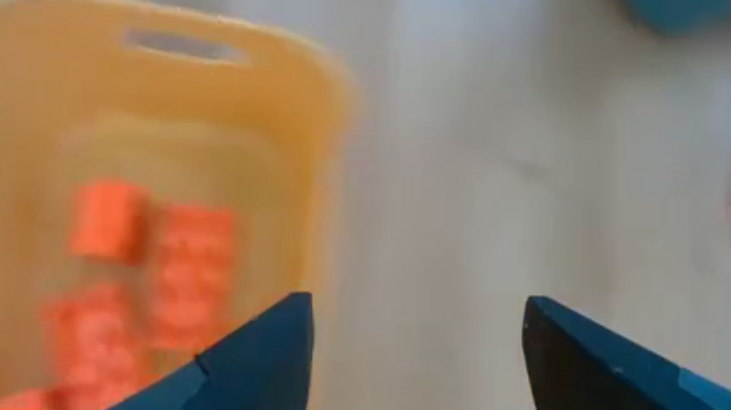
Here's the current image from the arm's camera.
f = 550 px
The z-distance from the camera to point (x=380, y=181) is 12 inches.
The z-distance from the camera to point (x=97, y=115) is 10 inches.
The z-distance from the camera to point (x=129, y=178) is 10 inches.
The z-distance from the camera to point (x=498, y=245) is 12 inches.
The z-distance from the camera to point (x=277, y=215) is 11 inches.
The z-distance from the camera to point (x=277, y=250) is 11 inches.
